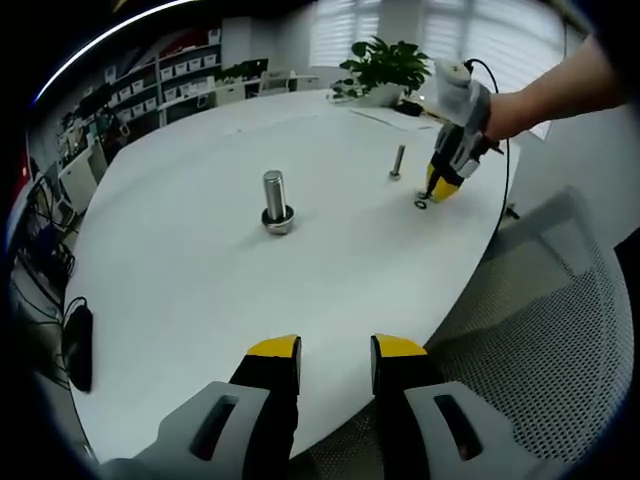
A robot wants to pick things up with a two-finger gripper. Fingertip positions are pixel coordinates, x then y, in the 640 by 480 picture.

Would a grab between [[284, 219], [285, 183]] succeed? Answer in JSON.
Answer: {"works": true}

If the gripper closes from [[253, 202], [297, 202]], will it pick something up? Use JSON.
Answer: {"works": true}

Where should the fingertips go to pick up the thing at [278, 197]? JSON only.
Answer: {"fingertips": [[254, 202], [296, 197]]}

